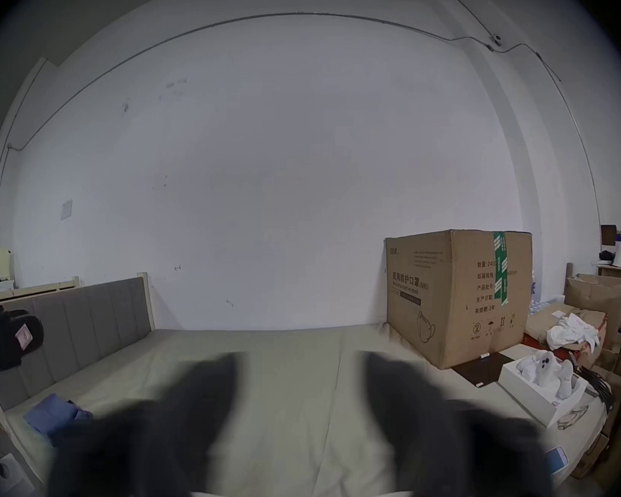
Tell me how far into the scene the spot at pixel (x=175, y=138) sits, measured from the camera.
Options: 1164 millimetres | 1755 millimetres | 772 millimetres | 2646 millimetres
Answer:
1164 millimetres
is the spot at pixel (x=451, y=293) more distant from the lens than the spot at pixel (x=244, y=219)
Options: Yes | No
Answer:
No
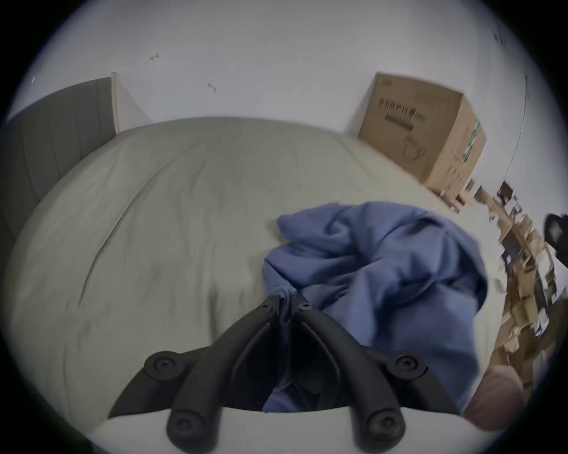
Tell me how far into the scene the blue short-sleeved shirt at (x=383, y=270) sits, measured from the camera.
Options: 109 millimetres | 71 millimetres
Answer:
109 millimetres
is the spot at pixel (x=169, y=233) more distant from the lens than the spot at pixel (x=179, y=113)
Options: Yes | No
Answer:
No
